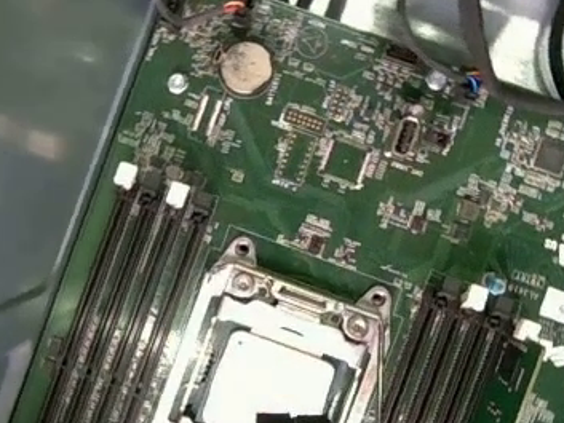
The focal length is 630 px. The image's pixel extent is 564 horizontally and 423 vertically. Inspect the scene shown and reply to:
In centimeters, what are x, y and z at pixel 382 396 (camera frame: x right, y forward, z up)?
(3.9, 25.1, -7.1)

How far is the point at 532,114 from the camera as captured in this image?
24.9 cm

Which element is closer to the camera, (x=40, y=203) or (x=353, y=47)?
(x=40, y=203)

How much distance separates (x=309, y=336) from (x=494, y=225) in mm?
84

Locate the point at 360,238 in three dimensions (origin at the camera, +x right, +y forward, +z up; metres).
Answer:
(0.030, 0.250, -0.010)

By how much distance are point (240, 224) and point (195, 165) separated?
0.096 feet

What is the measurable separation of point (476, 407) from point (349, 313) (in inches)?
2.36

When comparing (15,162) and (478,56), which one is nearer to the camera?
(15,162)

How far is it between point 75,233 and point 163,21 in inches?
3.53

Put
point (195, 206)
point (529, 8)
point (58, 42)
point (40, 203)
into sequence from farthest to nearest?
point (529, 8) → point (195, 206) → point (40, 203) → point (58, 42)

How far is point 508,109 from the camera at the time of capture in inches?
9.78

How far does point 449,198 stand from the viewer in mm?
250

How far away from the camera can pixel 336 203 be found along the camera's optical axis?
24.9cm

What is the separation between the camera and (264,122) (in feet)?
0.810

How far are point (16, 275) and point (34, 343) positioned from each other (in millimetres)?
58

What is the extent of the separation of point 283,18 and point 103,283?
4.98 inches

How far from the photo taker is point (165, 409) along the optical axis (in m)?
0.249

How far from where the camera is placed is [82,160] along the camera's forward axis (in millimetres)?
226

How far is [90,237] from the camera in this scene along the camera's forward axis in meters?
0.247

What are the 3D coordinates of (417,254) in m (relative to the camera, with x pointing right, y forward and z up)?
(0.052, 0.250, -0.016)

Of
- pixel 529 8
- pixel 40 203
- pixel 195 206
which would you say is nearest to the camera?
pixel 40 203

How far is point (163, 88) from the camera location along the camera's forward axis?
246 mm

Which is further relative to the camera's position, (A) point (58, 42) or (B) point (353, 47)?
(B) point (353, 47)
